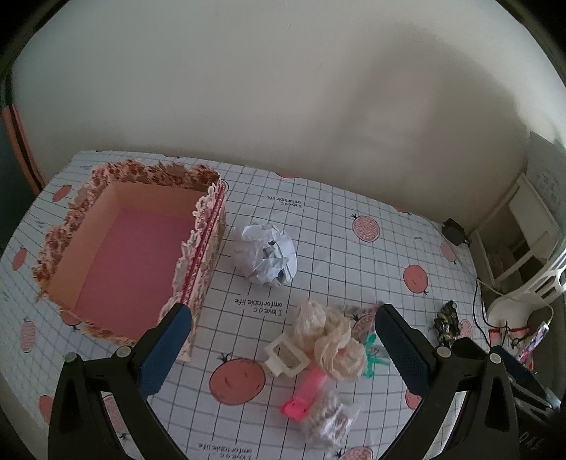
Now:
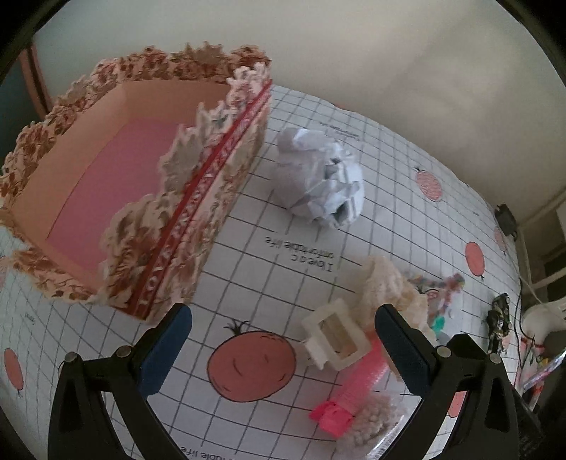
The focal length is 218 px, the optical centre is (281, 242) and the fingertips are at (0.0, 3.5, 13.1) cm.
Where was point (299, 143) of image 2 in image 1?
[246, 236]
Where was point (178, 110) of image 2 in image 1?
[158, 205]
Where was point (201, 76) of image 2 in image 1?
[173, 183]
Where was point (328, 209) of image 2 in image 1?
[270, 277]
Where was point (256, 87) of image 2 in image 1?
[212, 203]
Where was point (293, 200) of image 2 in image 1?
[248, 273]
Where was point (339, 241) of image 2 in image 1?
[286, 294]
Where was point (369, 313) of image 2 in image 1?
[302, 339]
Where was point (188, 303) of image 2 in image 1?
[192, 345]
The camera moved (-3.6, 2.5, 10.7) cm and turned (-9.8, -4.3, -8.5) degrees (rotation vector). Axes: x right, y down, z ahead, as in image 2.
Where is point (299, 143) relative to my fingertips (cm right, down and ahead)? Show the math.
In image 1: (246, 236)
Lens distortion: too large to triangulate
Depth: about 17.1 cm
Right of the camera: about 1.5 cm
Down from the camera: about -8.4 cm
From the fingertips = (right, down, depth) - fingertips = (1.5, -8.4, 17.1) - (0.0, 3.5, 13.1) = (1.5, -11.9, 4.0) cm
Would closing now pinch that exact spot? no
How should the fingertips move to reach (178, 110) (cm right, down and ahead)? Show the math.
In image 1: (158, 205)
Lens distortion: too large to triangulate
Depth: about 22.3 cm
Right of the camera: about -13.6 cm
Down from the camera: about -17.3 cm
From the fingertips = (right, down, depth) - fingertips = (-13.6, -17.3, 22.3) - (0.0, 3.5, 13.1) = (-13.6, -20.8, 9.2) cm
Would closing now pinch that exact spot? no
